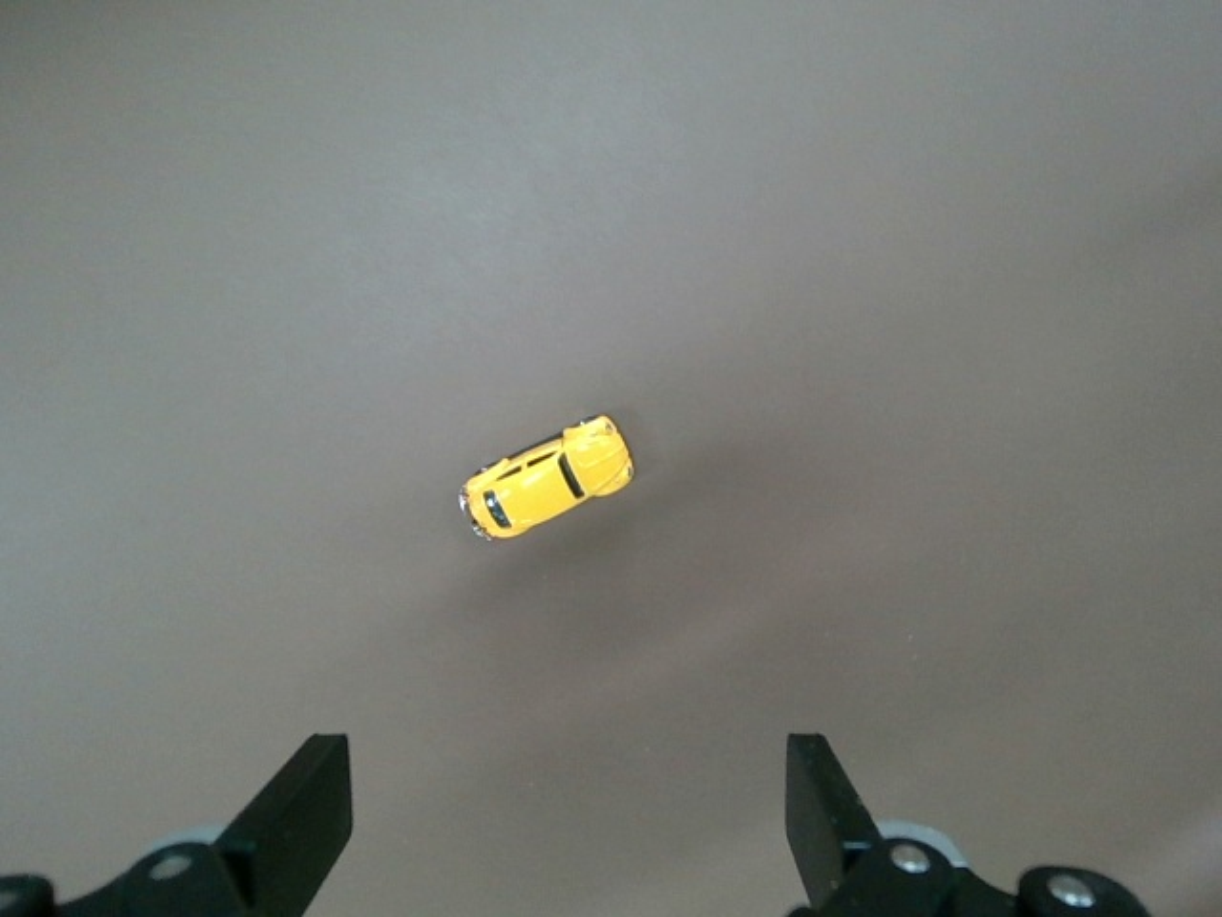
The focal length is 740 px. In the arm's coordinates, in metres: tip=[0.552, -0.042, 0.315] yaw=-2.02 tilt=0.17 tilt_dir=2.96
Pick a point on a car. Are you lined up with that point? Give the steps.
Car: at (547, 478)
Going straight down, the gripper lands at: (575, 447)
Offset right in the image ~ -0.018 m
Offset up in the image ~ -0.016 m
Image right, in the arm's axes = (cos(yaw), sin(yaw)) = (cos(-2.02), sin(-2.02)) = (-0.434, -0.901)
Image up, in the arm's axes = (-sin(yaw), cos(yaw)) = (0.901, -0.434)
Move = offset right * image right + offset up * image up = -0.018 * (-0.434, -0.901) + (-0.016) * (0.901, -0.434) = (-0.007, 0.023) m
Goal = tip + move = (0.552, -0.042) + (-0.007, 0.023) = (0.545, -0.019) m
Distance to move = sqrt((-0.007)**2 + 0.023**2) = 0.024 m
Lined up (within 0.02 m)? 0.024 >= 0.02, so no
